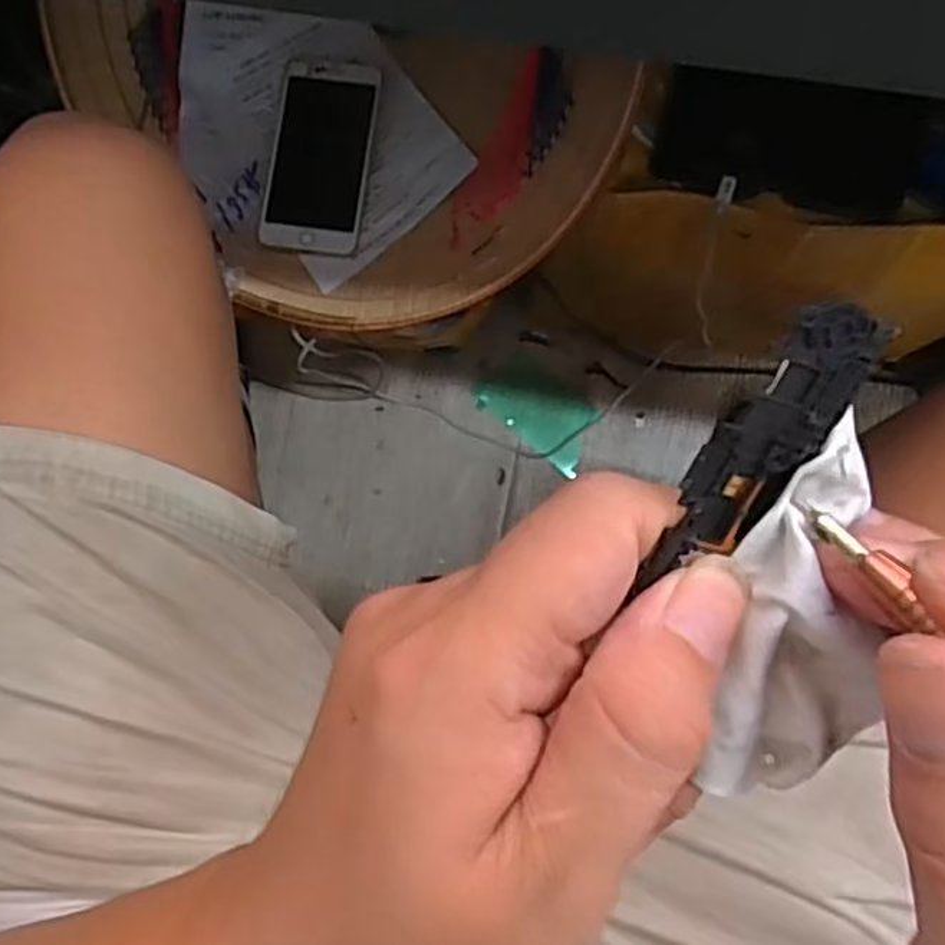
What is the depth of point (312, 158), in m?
0.666
